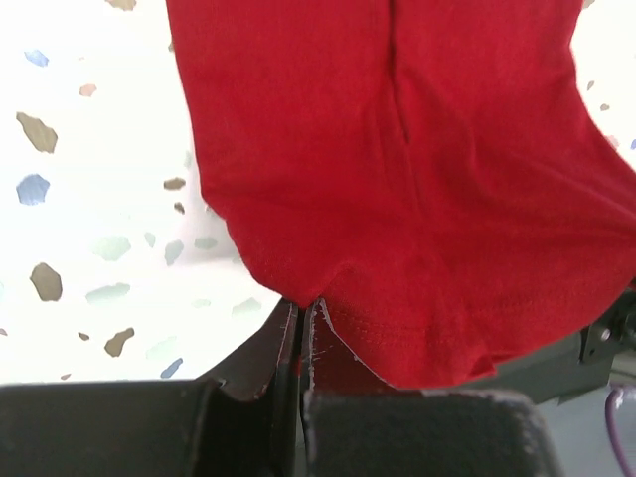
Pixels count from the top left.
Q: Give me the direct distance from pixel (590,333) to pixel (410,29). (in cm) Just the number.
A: 30.6
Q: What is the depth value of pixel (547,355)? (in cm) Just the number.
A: 33.7
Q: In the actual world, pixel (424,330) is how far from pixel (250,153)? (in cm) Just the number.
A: 11.3
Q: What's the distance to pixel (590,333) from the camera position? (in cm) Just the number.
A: 34.0
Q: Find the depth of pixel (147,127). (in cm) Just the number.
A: 18.0
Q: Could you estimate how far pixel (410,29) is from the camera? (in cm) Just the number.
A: 19.7
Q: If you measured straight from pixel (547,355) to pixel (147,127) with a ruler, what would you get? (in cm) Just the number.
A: 35.4
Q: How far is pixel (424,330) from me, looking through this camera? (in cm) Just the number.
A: 17.3
